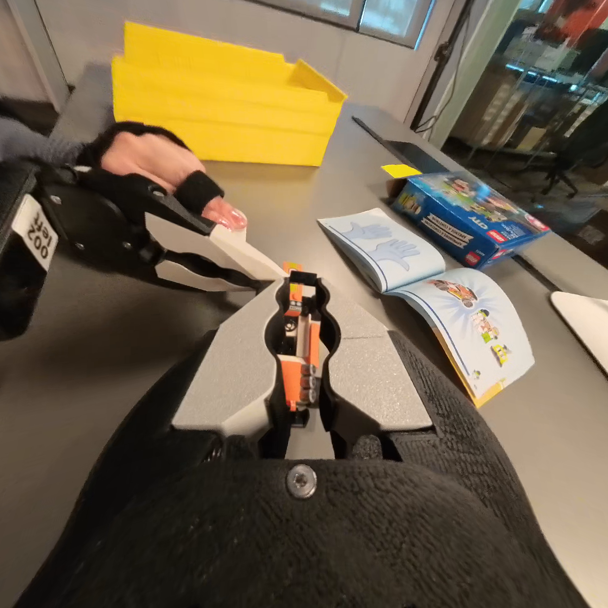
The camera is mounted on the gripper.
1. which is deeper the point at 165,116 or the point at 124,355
the point at 165,116
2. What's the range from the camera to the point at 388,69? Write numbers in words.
one hundred six inches
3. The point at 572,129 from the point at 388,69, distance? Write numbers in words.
ninety-seven inches
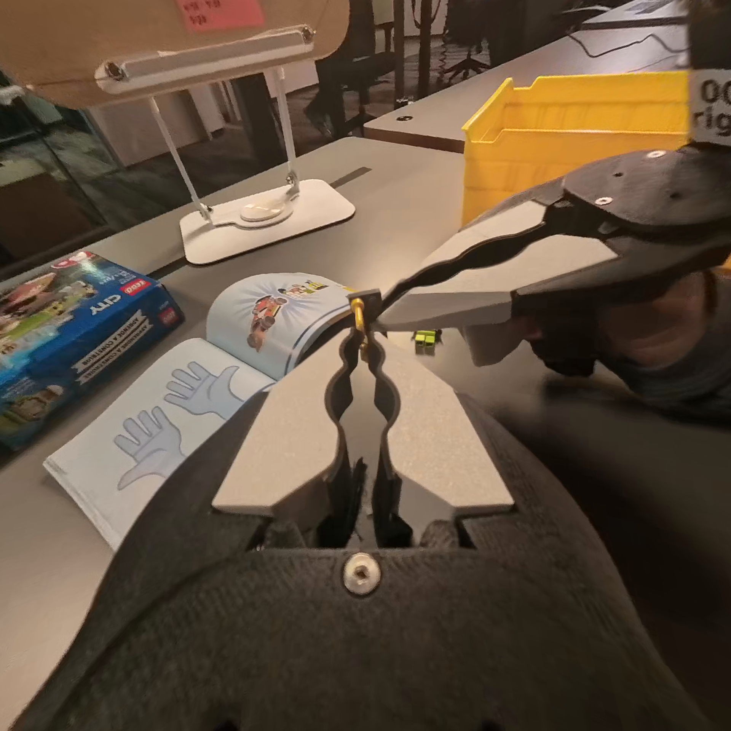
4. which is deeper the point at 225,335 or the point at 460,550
the point at 225,335
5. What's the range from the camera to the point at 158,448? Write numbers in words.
eight inches
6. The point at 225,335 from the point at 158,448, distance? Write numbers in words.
four inches
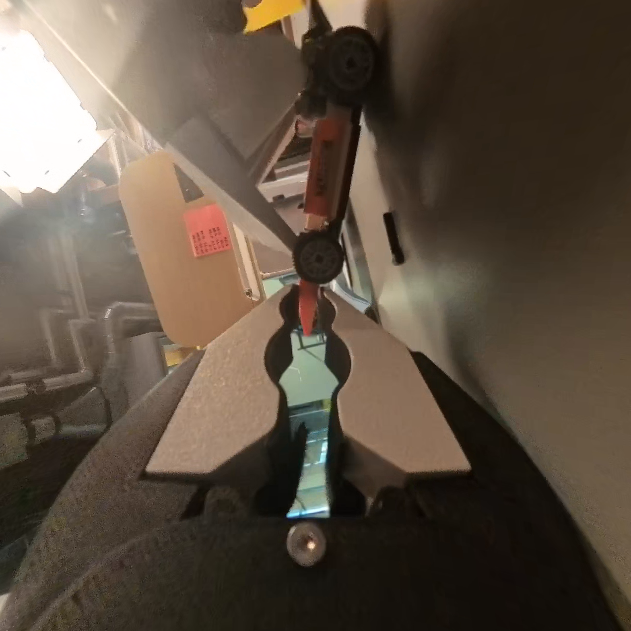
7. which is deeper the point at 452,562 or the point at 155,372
the point at 155,372
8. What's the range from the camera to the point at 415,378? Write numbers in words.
three inches
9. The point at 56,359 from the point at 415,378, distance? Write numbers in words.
one hundred thirty-two inches
